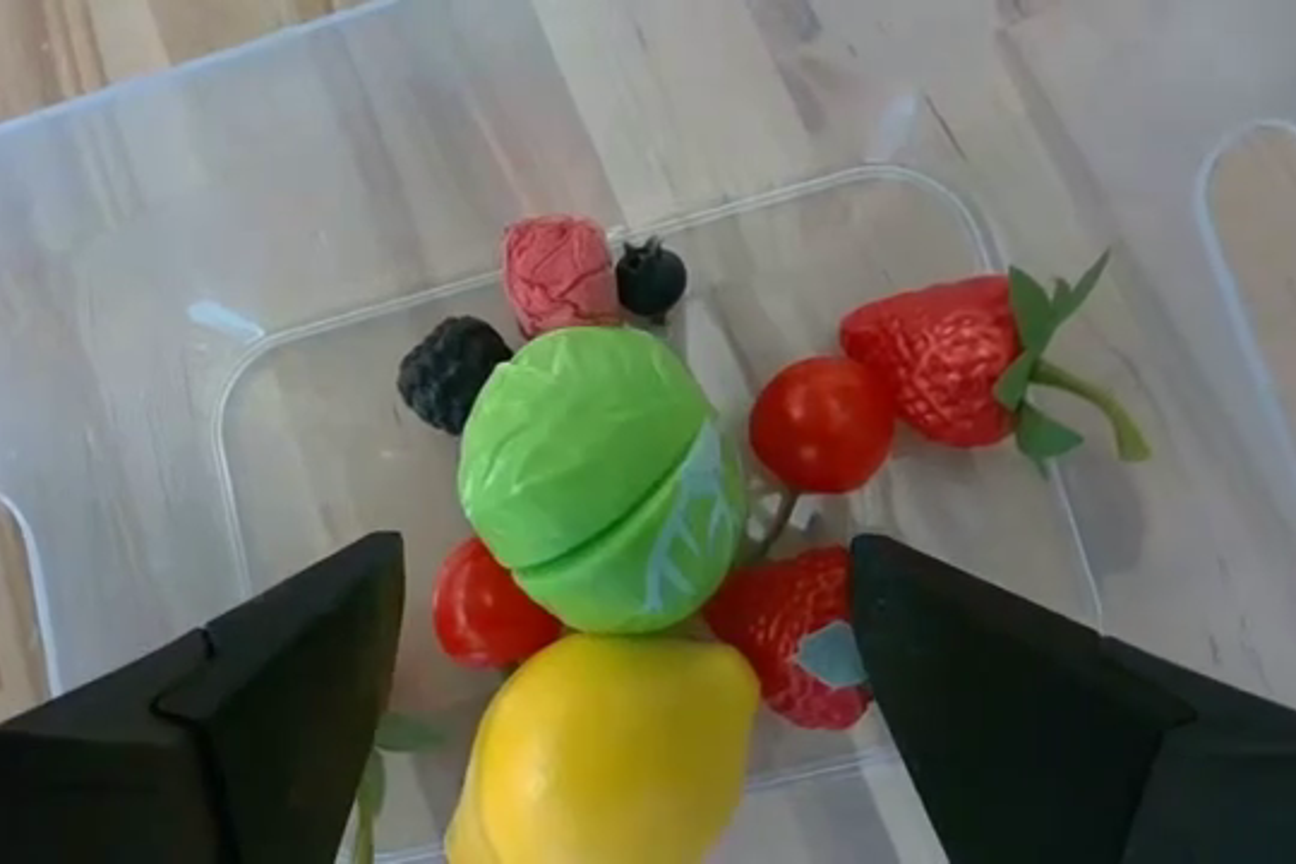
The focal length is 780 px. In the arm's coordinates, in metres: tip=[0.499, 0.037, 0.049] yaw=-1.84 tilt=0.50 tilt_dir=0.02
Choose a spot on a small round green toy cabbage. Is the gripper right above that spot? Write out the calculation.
Small round green toy cabbage: at (601, 469)
Spot straight below the gripper: (646, 573)
Error right in the picture: about -0.006 m
Error up in the picture: about 0.015 m
Picture right, in the arm's axes = (cos(yaw), sin(yaw)) = (cos(-1.84), sin(-1.84)) = (-0.266, -0.964)
Picture up, in the arm's axes = (-sin(yaw), cos(yaw)) = (0.964, -0.266)
Move = error right * picture right + error up * picture up = -0.006 * (-0.266, -0.964) + 0.015 * (0.964, -0.266) = (0.016, 0.002) m
Goal = tip + move = (0.499, 0.037) + (0.016, 0.002) = (0.515, 0.039) m
Distance to move = sqrt(0.016^2 + 0.002^2) = 0.016 m
Lined up (within 0.02 m)? 0.016 < 0.02, so yes
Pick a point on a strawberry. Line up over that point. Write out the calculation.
Strawberry: at (776, 613)
Spot straight below the gripper: (646, 573)
Error right in the picture: about 0.020 m
Error up in the picture: about -0.008 m
Picture right, in the arm's axes = (cos(yaw), sin(yaw)) = (cos(-1.84), sin(-1.84)) = (-0.266, -0.964)
Picture up, in the arm's axes = (-sin(yaw), cos(yaw)) = (0.964, -0.266)
Move = error right * picture right + error up * picture up = 0.020 * (-0.266, -0.964) + (-0.008) * (0.964, -0.266) = (-0.013, -0.017) m
Goal = tip + move = (0.499, 0.037) + (-0.013, -0.017) = (0.486, 0.020) m
Distance to move = sqrt((-0.013)^2 + (-0.017)^2) = 0.021 m
Lined up before moving (within 0.02 m)? 0.021 >= 0.02, so no
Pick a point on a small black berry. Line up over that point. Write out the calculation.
Small black berry: at (452, 361)
Spot straight below the gripper: (646, 573)
Error right in the picture: about -0.037 m
Error up in the picture: about 0.037 m
Picture right, in the arm's axes = (cos(yaw), sin(yaw)) = (cos(-1.84), sin(-1.84)) = (-0.266, -0.964)
Picture up, in the arm's axes = (-sin(yaw), cos(yaw)) = (0.964, -0.266)
Move = error right * picture right + error up * picture up = -0.037 * (-0.266, -0.964) + 0.037 * (0.964, -0.266) = (0.046, 0.026) m
Goal = tip + move = (0.499, 0.037) + (0.046, 0.026) = (0.545, 0.063) m
Distance to move = sqrt(0.046^2 + 0.026^2) = 0.053 m
Lined up before moving (within 0.02 m)? 0.053 >= 0.02, so no
